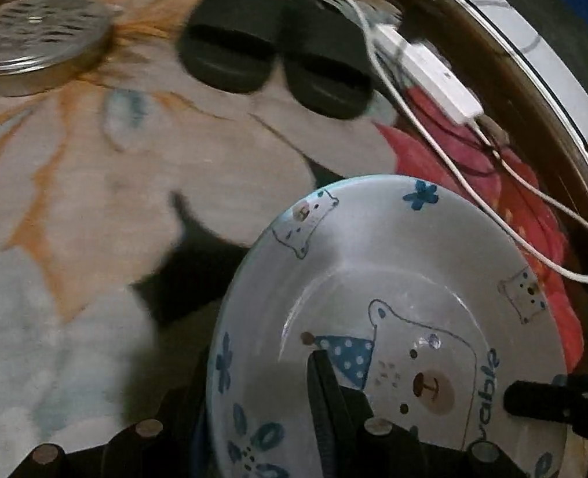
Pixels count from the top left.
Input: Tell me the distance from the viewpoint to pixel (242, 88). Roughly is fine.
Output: around 293 millimetres
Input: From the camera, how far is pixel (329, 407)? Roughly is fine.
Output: around 83 millimetres
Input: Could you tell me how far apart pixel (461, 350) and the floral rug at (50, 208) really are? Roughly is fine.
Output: around 255 millimetres
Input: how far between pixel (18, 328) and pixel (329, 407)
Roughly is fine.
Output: around 183 millimetres
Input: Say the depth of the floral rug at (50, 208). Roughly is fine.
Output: around 192 millimetres
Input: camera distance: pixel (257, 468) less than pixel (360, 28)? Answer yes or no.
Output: yes
